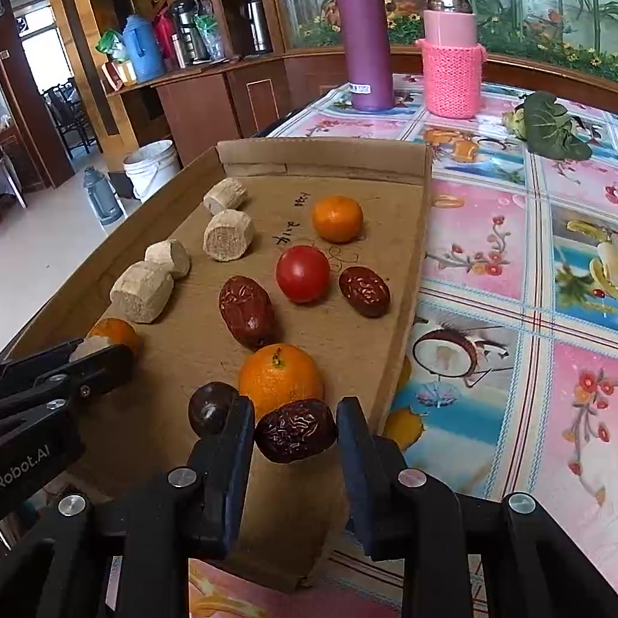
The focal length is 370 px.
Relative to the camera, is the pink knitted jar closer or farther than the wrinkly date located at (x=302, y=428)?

farther

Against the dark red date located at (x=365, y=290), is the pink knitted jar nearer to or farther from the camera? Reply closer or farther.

farther

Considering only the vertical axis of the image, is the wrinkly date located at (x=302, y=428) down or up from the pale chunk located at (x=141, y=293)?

down

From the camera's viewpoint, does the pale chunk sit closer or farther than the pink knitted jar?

closer

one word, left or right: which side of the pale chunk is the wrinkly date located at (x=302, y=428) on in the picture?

right

